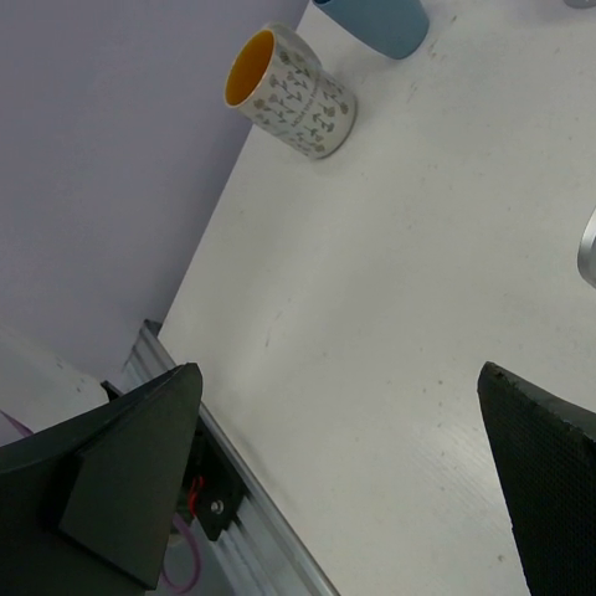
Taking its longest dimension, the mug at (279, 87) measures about 13.9 cm.
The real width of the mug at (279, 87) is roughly 9.1 cm.
